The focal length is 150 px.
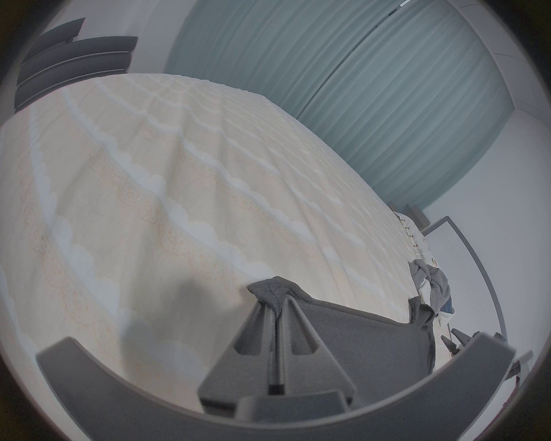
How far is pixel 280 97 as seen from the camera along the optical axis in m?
1.073

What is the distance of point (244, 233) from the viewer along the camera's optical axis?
0.429 ft

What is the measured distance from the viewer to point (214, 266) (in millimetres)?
100

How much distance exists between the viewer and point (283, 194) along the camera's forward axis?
0.202 m

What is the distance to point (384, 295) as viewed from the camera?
0.688 ft

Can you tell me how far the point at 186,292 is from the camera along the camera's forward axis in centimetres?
7.9

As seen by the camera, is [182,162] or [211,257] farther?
[182,162]

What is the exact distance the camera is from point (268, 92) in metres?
1.059

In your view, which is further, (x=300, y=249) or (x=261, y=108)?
(x=261, y=108)

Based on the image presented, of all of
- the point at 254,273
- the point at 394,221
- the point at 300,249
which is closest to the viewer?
the point at 254,273

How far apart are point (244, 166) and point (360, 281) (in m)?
0.231

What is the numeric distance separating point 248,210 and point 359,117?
1456 mm

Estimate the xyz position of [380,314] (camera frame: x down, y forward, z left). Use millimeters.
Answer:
(143, 173, -161)

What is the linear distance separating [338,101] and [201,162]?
1.406 metres

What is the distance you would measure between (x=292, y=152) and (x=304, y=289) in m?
0.312

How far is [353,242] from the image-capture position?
0.246 meters

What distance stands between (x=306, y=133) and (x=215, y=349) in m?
0.877

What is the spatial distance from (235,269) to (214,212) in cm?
5.2

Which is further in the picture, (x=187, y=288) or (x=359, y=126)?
(x=359, y=126)

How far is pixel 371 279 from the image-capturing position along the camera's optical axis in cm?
21.3

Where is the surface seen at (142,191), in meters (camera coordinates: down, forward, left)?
(-0.024, 0.092, 0.105)

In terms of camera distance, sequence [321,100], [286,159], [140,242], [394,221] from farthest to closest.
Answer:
[321,100], [394,221], [286,159], [140,242]

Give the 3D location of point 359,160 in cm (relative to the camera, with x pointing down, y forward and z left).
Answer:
(-58.4, 124.7, -80.8)
